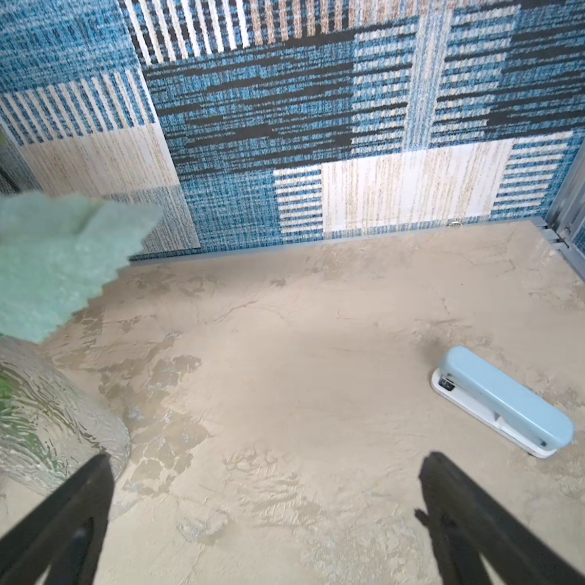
Distance, please: fingertips to the light blue stapler. In centimeters, please.
27cm

